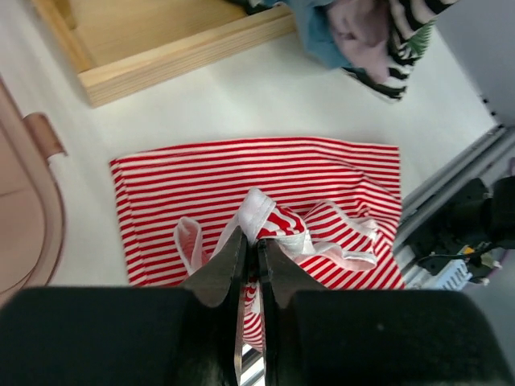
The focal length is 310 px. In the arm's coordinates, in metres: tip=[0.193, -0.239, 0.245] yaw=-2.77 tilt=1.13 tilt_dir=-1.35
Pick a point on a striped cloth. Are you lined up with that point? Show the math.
Striped cloth: pixel (199, 181)
Going straight down, the gripper lands at: (254, 236)
Error right in the picture ≈ 0.002 m
Error up in the picture ≈ 0.090 m
Picture right, in the arm's axes = (cos(yaw), sin(yaw)) = (cos(-2.77), sin(-2.77)) = (-0.932, -0.363)
Picture up, in the arm's axes = (-sin(yaw), cos(yaw)) = (0.363, -0.932)
Move = error right * picture right + error up * picture up = 0.002 * (-0.932, -0.363) + 0.090 * (0.363, -0.932) = (0.031, -0.085) m
Target = tip + move = (0.193, -0.239) + (0.031, -0.085) = (0.224, -0.324) m
Distance to move = sqrt(0.031^2 + (-0.085)^2) = 0.090 m
Lined up (within 0.02 m)? 0.090 >= 0.02, so no
